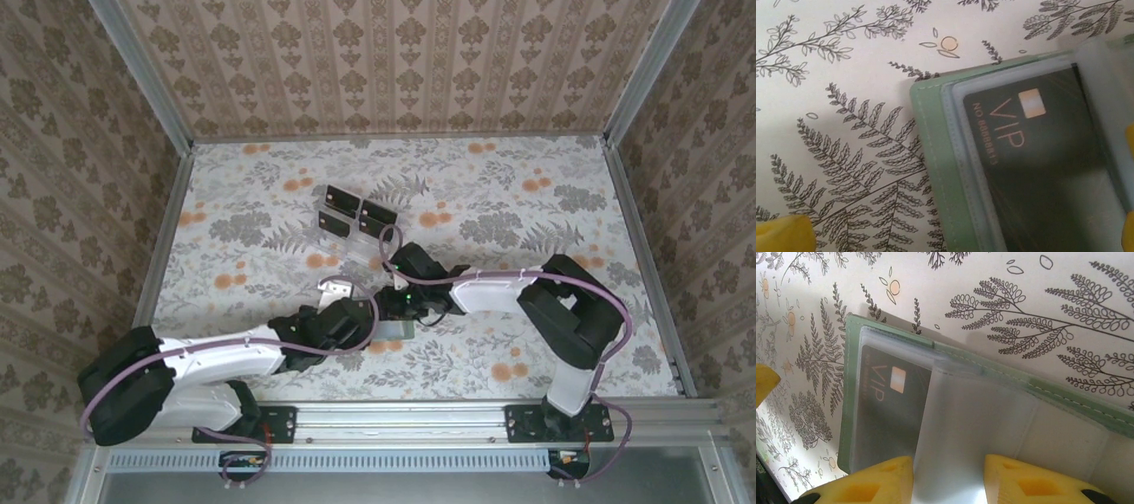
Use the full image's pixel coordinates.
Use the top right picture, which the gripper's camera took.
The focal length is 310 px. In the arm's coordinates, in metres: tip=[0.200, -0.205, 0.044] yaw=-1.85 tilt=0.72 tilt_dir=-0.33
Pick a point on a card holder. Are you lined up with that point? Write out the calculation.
Card holder: pixel (932, 160)
Going straight down, the gripper lands at: (965, 221)
Gap right in the picture ~ -0.013 m
Gap up in the picture ~ 0.022 m
Picture right, in the arm's axes = (cos(yaw), sin(yaw)) = (cos(-1.85), sin(-1.85)) = (-0.276, -0.961)
Picture up, in the arm's axes = (-sin(yaw), cos(yaw)) = (0.961, -0.276)
Move = gap right * picture right + gap up * picture up = -0.013 * (-0.276, -0.961) + 0.022 * (0.961, -0.276) = (0.025, 0.006) m
Target = tip + move = (0.200, -0.205) + (0.025, 0.006) = (0.225, -0.199) m
Distance to move = sqrt(0.025**2 + 0.006**2) = 0.026 m
Lined up (within 0.02 m)? 0.026 >= 0.02, so no
